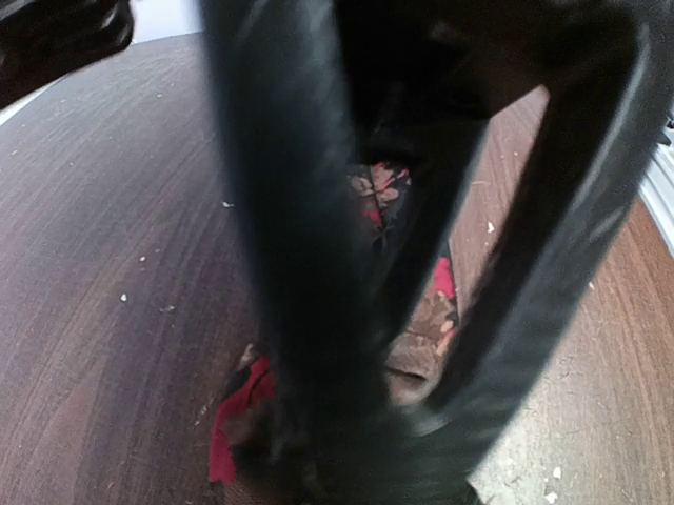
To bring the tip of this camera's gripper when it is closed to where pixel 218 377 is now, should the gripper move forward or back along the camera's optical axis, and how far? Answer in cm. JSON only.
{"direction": "forward", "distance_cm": 1.9}

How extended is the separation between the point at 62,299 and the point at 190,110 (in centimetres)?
17.5

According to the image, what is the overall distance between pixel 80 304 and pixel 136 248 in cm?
3.8

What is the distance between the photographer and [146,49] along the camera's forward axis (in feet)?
1.336

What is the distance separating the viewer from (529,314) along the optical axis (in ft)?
0.107

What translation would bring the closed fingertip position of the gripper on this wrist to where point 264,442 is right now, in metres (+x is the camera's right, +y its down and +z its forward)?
(-0.026, 0.002, 0.005)

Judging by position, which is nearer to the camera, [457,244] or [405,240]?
[405,240]

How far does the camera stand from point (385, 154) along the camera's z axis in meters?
0.074

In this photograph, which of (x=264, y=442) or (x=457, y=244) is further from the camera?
(x=457, y=244)

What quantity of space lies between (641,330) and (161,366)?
0.197 meters

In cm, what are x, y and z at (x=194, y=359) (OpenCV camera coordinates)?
(-5.4, 3.4, 11.6)

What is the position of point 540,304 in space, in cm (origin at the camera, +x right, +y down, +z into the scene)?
(2.0, 0.4, 3.2)

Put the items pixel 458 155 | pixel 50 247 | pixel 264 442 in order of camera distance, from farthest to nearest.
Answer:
pixel 50 247
pixel 264 442
pixel 458 155

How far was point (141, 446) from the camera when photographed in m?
0.094

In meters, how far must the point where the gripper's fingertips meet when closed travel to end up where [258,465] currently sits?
0.029

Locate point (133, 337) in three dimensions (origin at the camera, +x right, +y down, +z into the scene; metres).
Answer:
(-0.084, 0.029, 0.120)

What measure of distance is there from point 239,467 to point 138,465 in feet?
0.119

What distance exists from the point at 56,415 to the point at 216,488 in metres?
0.074

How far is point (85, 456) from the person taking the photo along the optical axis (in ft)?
0.292

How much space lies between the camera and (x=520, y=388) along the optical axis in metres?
0.035

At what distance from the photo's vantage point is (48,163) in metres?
0.214

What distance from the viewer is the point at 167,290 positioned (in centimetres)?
13.4

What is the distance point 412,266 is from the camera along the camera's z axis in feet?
0.256

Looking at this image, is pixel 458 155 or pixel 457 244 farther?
pixel 457 244

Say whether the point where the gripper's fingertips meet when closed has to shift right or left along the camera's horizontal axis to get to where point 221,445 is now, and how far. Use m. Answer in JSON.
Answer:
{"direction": "left", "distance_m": 0.040}

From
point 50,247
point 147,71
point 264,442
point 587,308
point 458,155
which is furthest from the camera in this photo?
point 147,71

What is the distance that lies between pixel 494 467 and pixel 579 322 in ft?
0.230
